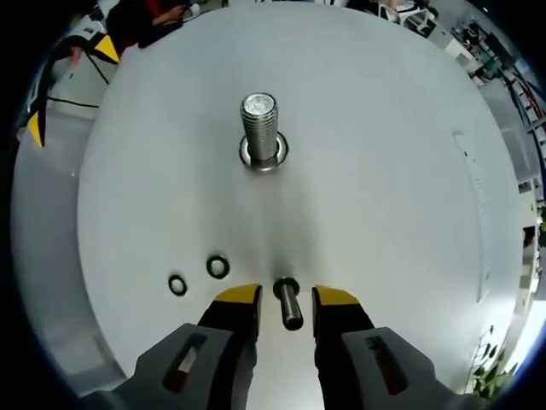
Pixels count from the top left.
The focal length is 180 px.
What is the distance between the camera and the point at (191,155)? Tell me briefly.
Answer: The depth is 0.146 m.
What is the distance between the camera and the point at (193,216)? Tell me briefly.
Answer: The depth is 0.139 m.
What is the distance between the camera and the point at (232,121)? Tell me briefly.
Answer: The depth is 0.152 m.
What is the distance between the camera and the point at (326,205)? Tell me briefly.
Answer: The depth is 0.143 m.
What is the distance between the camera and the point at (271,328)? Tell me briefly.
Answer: The depth is 0.127 m.
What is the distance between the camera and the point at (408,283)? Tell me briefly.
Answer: The depth is 0.135 m.
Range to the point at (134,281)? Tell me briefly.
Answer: Its depth is about 0.127 m.
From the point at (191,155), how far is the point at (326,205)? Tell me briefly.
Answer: I get 0.126 m.
